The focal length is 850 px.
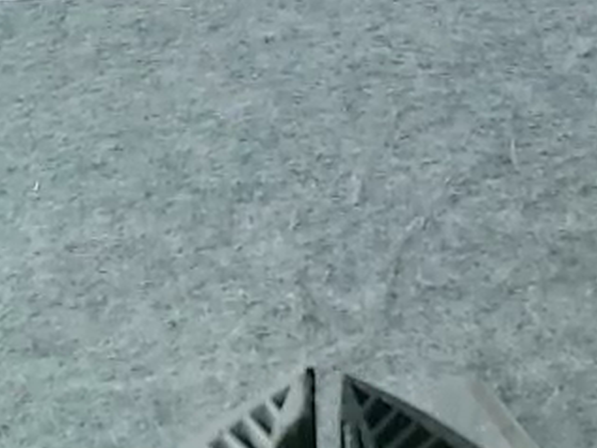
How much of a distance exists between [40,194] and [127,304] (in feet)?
0.300

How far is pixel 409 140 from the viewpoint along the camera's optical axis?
40.6 cm

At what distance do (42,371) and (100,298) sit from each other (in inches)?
1.53

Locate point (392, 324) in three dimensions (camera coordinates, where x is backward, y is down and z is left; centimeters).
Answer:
(-33.0, 4.0, -3.7)

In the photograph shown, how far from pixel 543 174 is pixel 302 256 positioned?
115 mm

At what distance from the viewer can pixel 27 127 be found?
465mm

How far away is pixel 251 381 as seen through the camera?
0.319 m

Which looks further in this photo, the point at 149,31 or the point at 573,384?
the point at 149,31

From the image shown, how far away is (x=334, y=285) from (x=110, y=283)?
0.315ft

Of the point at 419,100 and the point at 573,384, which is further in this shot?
the point at 419,100

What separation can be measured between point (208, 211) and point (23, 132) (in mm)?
127

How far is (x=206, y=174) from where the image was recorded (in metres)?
0.412

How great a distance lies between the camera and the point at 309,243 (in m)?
0.369

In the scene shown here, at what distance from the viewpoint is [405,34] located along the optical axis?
46.6 centimetres

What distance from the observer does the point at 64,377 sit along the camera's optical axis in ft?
1.113

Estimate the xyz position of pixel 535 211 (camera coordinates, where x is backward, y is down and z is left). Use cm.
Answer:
(-35.9, -0.6, -10.3)

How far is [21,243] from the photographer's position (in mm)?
399

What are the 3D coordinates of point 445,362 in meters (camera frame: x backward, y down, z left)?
(-0.313, 0.052, -0.055)

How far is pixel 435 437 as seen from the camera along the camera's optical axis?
0.363 ft
